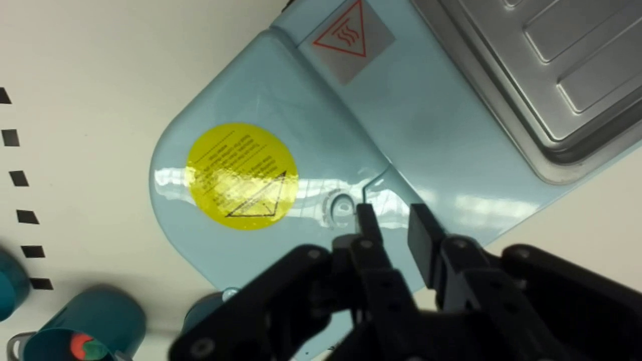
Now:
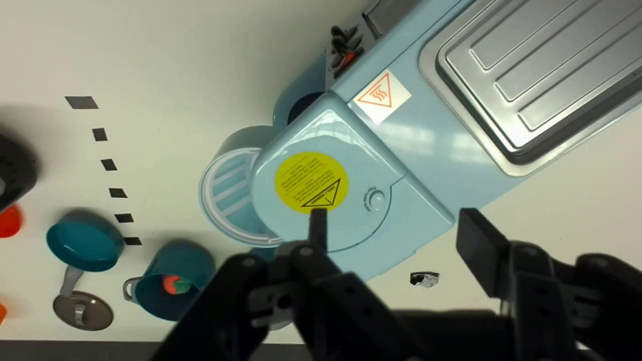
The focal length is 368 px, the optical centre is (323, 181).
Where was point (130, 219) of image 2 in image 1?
[41, 254]
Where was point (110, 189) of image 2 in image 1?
[18, 212]
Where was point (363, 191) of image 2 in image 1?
[321, 195]
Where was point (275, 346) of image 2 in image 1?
out of view
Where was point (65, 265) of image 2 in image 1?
out of view
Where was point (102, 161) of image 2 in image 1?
[11, 174]
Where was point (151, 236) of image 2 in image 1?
[66, 279]
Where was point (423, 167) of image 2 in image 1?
[414, 162]
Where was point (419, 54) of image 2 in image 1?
out of view
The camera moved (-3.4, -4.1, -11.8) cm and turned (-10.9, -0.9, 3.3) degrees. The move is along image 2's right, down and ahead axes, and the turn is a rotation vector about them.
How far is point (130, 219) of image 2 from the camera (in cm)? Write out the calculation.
Match in image 1: (41, 254)
Lens distortion: small
With the camera's turn undone = (41, 254) rotated by (10.9, 0.9, -3.3) degrees = (59, 198)
Parallax in x = 59 − 130 = -71 px
Pixels from centre = 59 − 323 = -264 px
Depth = (focal length × move right − pixels from centre × move ahead) / parallax = (368 × (-3.4) − (-264) × (-11.8)) / (-71) = (-1251.2 − 3115.2) / (-71) = -4366.4 / (-71) = 61.5 cm
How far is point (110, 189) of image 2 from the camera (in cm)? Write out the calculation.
Match in image 1: (18, 212)
Lens distortion: small
With the camera's turn undone = (18, 212) rotated by (10.9, 0.9, -3.3) degrees = (29, 159)
Parallax in x = 29 − 110 = -81 px
Pixels from centre = 29 − 323 = -294 px
Depth = (focal length × move right − pixels from centre × move ahead) / parallax = (368 × (-3.4) − (-294) × (-11.8)) / (-81) = (-1251.2 − 3469.2) / (-81) = -4720.4 / (-81) = 58.3 cm
